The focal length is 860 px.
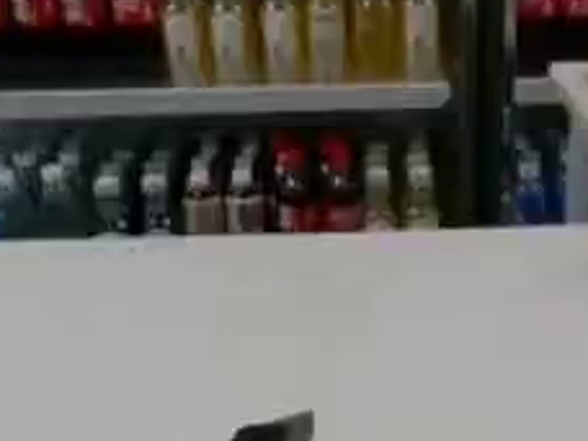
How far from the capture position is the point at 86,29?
1371 millimetres

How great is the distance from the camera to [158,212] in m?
1.454

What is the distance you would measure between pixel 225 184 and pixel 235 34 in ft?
0.799

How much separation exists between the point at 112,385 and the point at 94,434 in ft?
0.153

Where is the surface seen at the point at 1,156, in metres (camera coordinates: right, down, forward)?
(-0.487, -0.108, 1.591)

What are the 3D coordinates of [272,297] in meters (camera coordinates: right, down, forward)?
(-0.012, 0.052, 0.583)

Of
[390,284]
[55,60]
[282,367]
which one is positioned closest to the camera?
[282,367]

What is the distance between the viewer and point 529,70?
1307mm

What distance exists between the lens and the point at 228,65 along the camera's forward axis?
1.370 m

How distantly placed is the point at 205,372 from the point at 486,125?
33.71 inches

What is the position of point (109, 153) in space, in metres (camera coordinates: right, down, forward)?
(-0.310, -0.115, 1.586)

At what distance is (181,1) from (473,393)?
1.021 meters

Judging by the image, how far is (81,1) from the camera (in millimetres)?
1357

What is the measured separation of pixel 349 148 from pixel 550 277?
0.914m

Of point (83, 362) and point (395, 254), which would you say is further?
point (395, 254)

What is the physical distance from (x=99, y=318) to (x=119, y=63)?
2.977 feet

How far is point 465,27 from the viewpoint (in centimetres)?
122.2

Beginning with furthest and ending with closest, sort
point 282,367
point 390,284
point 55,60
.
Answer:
point 55,60 > point 390,284 > point 282,367

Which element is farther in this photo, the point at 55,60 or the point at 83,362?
the point at 55,60

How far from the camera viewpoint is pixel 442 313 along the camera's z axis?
543 millimetres

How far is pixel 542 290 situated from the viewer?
561mm

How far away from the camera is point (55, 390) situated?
503mm

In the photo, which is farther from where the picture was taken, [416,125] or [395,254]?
[416,125]
